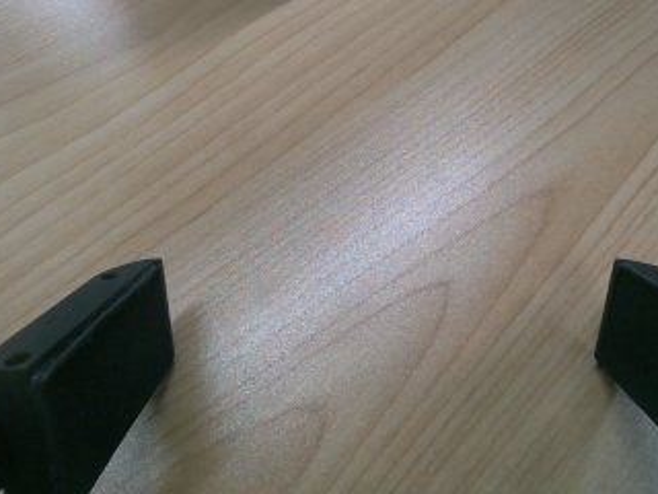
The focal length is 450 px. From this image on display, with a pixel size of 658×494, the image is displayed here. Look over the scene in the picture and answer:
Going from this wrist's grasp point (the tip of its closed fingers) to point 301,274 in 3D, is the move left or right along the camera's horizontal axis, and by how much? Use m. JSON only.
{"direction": "left", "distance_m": 0.020}

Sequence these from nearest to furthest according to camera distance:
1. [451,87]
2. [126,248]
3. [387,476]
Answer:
[387,476], [126,248], [451,87]

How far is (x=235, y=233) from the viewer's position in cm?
11.4

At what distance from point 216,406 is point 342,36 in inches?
4.63

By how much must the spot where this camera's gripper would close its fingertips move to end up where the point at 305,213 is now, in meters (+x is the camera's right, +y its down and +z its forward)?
(-0.020, -0.016, 0.003)

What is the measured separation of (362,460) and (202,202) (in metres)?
0.074

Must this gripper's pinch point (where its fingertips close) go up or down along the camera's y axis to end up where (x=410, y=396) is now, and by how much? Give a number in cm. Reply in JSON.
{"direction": "down", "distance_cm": 2.4}

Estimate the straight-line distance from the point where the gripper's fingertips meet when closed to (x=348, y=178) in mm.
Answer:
28

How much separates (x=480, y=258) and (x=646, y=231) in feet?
0.145

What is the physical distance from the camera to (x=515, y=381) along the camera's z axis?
3.74 inches

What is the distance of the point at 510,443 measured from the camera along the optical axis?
90 millimetres

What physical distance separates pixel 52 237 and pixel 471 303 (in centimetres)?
10.5

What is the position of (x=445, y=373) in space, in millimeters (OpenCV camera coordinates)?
(25, 28, 97)

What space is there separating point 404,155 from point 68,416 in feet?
0.316

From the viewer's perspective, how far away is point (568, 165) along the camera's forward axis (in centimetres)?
11.9

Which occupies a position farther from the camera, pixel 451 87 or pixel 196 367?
pixel 451 87

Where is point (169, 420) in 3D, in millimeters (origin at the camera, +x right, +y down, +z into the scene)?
(-33, 36, 95)

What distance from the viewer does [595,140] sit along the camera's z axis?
123 mm

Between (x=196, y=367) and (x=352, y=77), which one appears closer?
(x=196, y=367)

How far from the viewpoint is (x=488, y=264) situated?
0.108m

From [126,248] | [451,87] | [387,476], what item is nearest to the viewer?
[387,476]

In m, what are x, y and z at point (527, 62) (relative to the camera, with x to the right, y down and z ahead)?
(0.062, -0.058, 0.137)

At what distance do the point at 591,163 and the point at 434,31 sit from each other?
6.6 cm

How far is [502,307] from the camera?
10.2 cm

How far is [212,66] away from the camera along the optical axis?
5.54 inches

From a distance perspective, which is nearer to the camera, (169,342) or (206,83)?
(169,342)

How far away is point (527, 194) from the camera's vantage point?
4.56 inches
